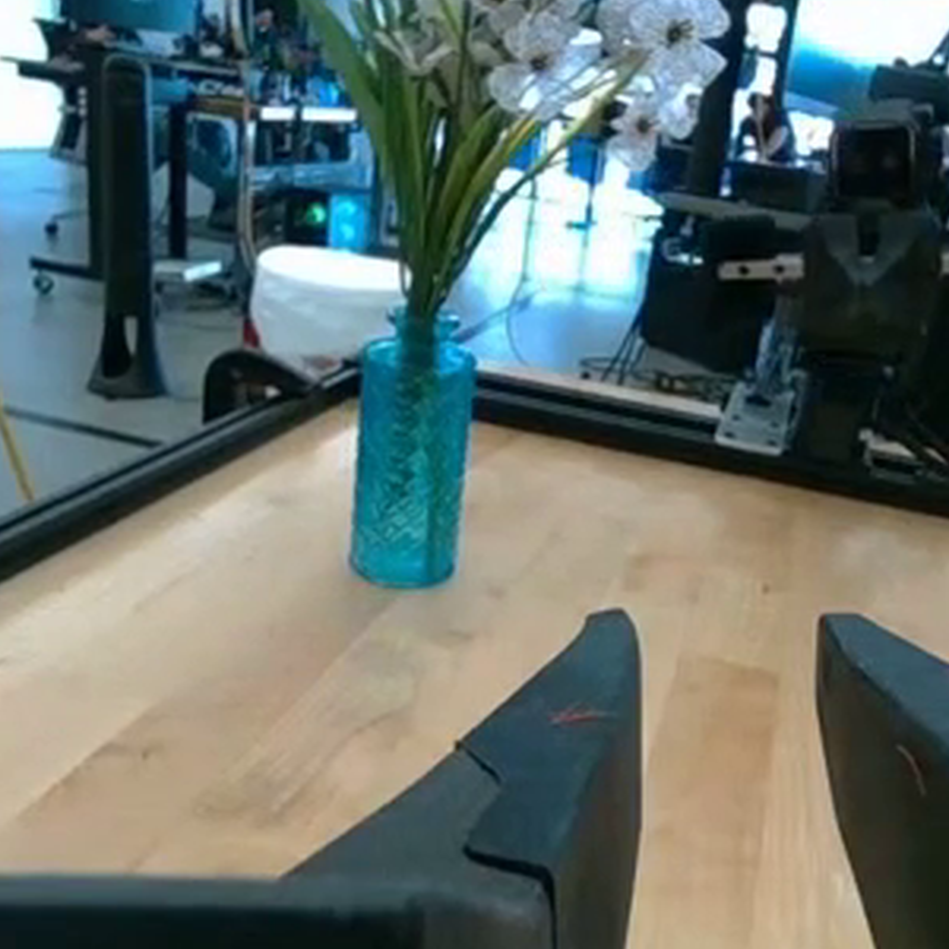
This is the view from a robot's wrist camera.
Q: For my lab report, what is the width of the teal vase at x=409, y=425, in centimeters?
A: 5.2
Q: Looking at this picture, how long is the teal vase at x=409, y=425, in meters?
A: 0.138
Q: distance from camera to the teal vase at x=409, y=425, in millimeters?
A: 494
